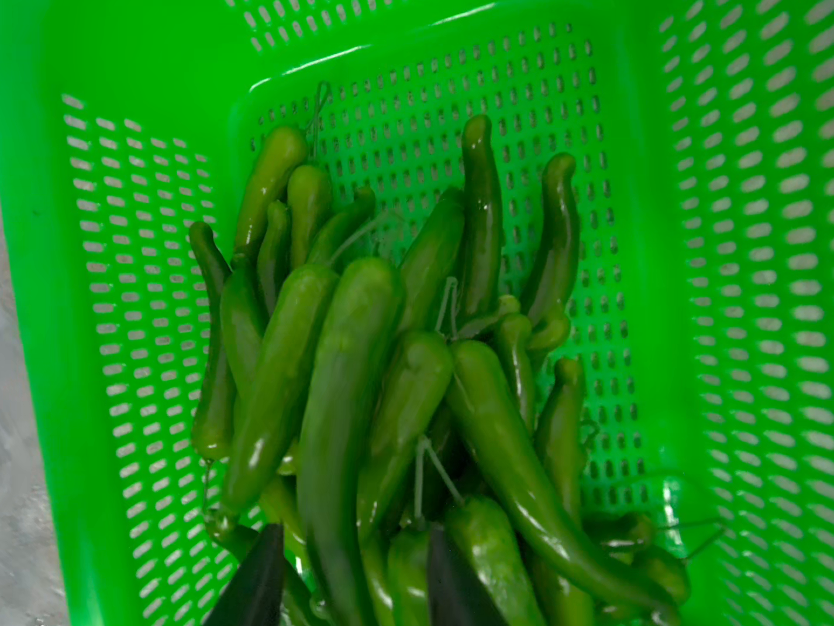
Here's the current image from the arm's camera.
sideways + vertical offset from gripper axis to the green basket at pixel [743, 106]
Report lengths in mm.
Answer:
Right 122mm, up 89mm
What's the distance from my viewpoint to the green basket? Report lengths in mm.
Answer:
Approximately 128mm
Quick sanity check: is the pepper at pixel [493, 433] closer than 30mm to the end effector tips?
Answer:
No
